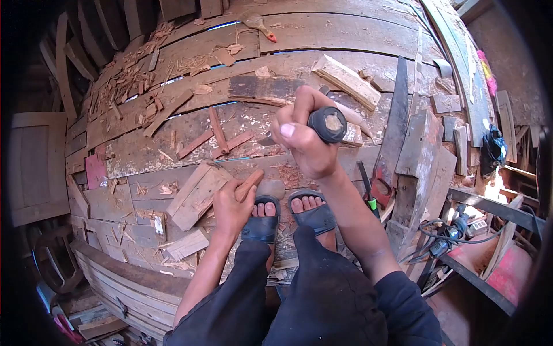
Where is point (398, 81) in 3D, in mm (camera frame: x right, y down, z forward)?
(410, -312, 458)

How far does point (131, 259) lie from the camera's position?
0.572m

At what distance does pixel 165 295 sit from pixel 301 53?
1.011 m

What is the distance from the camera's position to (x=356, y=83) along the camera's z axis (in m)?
0.450

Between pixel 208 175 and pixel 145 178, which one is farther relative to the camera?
pixel 145 178

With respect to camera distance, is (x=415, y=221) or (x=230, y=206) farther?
(x=415, y=221)

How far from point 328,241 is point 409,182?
0.308m

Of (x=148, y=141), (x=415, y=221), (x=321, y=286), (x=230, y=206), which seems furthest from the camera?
(x=148, y=141)

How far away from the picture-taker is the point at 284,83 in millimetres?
458

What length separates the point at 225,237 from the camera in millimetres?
350

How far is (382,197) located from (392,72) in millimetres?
436

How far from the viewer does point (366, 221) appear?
0.899 feet

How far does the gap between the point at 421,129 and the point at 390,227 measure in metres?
0.329

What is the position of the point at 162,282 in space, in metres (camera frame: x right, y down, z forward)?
(-0.498, 0.468, 0.509)

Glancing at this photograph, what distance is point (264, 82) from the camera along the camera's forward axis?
0.459 metres

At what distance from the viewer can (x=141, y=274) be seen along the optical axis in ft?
1.709

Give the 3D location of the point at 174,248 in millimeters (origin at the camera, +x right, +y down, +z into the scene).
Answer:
(-404, 293, 537)

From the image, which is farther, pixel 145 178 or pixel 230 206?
pixel 145 178

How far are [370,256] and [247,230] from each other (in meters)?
0.344

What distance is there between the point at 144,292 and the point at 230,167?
2.314 feet

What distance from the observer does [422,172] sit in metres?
0.399

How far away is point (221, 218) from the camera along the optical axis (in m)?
0.364

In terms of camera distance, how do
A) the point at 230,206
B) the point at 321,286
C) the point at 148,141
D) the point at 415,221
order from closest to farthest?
the point at 321,286 < the point at 230,206 < the point at 415,221 < the point at 148,141
